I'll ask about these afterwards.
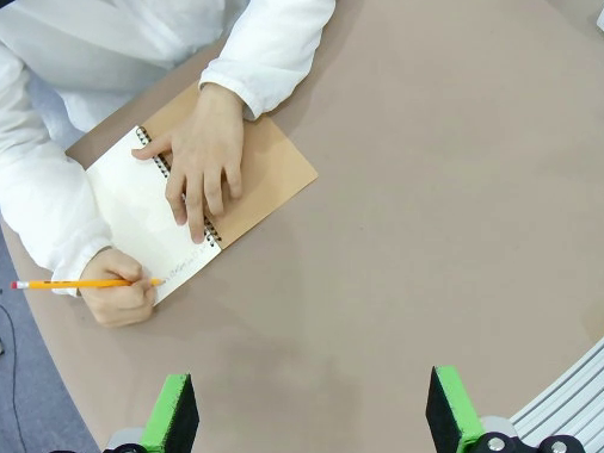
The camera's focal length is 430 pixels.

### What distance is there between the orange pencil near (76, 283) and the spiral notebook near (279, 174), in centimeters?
26.2 cm

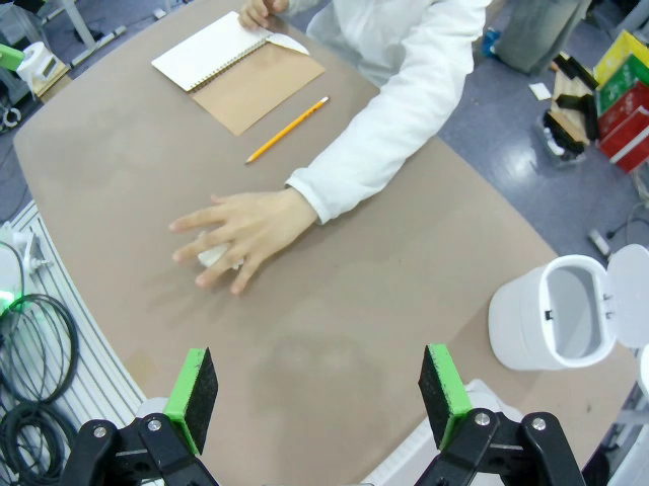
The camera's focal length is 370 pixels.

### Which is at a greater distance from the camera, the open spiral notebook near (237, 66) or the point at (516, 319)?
the open spiral notebook near (237, 66)

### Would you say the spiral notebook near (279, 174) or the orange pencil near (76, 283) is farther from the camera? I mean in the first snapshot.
the spiral notebook

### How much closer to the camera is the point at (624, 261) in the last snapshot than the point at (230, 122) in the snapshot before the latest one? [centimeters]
14.3 cm

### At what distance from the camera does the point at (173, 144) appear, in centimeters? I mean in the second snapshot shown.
54.9 cm

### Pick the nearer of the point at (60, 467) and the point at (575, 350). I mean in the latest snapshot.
the point at (575, 350)

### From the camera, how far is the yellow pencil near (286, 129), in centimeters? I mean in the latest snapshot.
55.5 cm

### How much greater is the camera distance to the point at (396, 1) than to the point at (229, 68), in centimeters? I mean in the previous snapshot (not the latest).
7.1 cm

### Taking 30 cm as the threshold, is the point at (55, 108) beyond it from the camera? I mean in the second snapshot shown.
yes

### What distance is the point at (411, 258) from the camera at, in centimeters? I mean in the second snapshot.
50.8 cm

